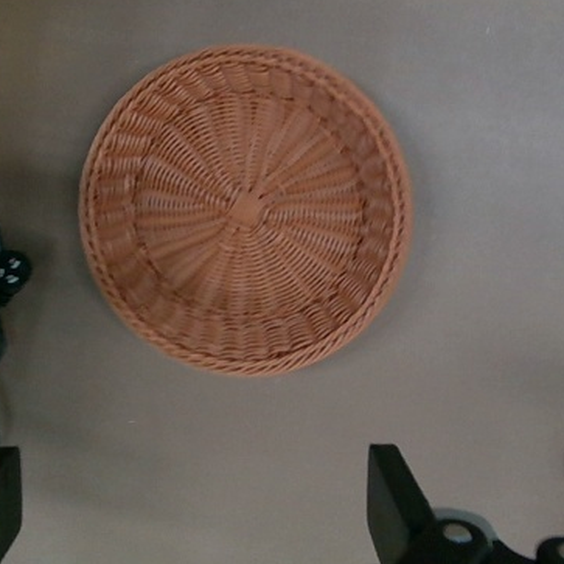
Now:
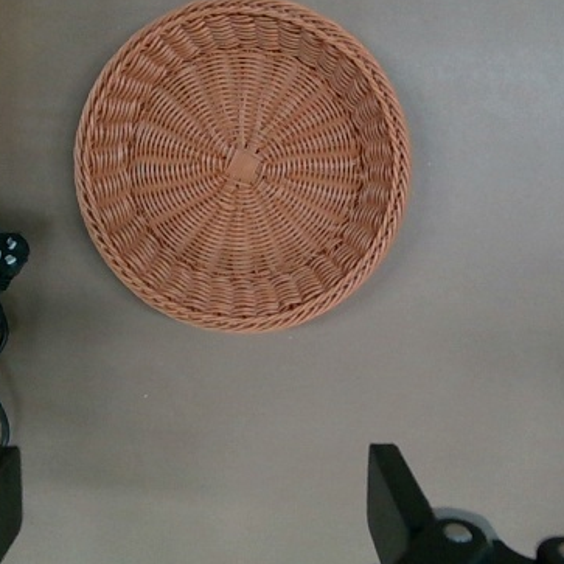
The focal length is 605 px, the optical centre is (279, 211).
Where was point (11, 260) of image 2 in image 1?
[12, 279]
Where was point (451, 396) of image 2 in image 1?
[434, 455]
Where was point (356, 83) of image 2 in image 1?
[364, 139]
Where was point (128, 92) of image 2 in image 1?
[138, 128]
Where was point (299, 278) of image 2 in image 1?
[291, 325]
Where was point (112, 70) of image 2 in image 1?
[124, 107]
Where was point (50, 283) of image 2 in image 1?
[49, 303]
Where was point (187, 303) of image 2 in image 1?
[177, 340]
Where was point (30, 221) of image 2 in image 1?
[35, 241]
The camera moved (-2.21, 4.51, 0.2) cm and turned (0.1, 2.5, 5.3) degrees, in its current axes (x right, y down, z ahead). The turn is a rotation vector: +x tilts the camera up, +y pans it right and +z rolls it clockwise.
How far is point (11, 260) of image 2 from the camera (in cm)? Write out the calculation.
Match in image 1: (12, 279)
Lens distortion: small
Corrected for the turn = (12, 279) rotated by (-0.1, -2.5, -5.3) degrees = (-13, 308)
Shift in y = 308 − 260 = 48 px
Pixels from centre = 308 − 211 = 97 px
Depth = (focal length × move down − pixels from centre × move ahead) ÷ shift = (605 × 4.51 − 97 × 0.2) ÷ 48 = (2728.55 − 19.4) ÷ 48 = 2709.15 ÷ 48 = 56.4 cm
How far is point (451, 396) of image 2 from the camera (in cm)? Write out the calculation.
Match in image 1: (434, 455)
Lens distortion: small
Corrected for the turn = (434, 455) rotated by (-0.1, -2.5, -5.3) degrees = (428, 440)
Shift in y = 440 − 396 = 44 px
Pixels from centre = 440 − 211 = 229 px
Depth = (focal length × move down − pixels from centre × move ahead) ÷ shift = (605 × 4.51 − 229 × 0.2) ÷ 44 = (2728.55 − 45.8) ÷ 44 = 2682.75 ÷ 44 = 61.0 cm
